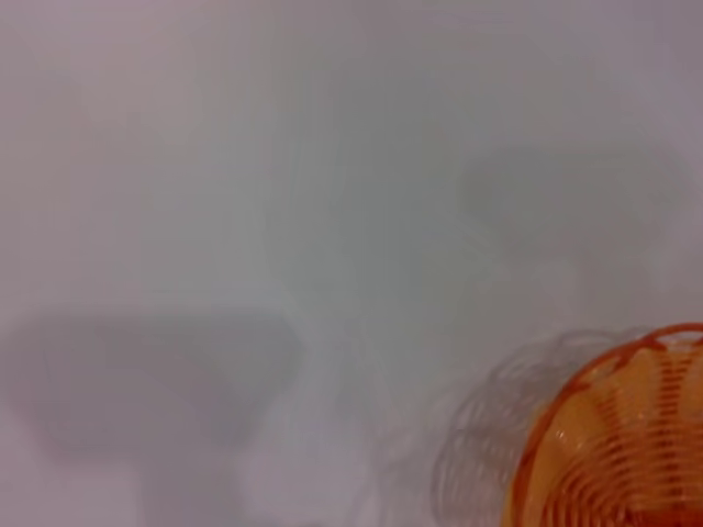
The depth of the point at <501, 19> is 14 inches.
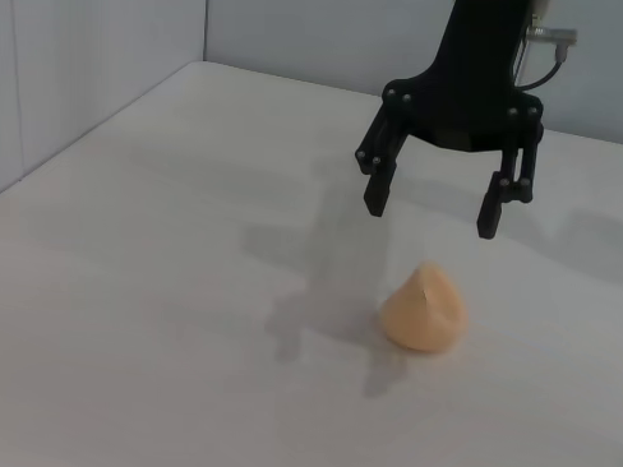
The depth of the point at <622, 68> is 38 inches.
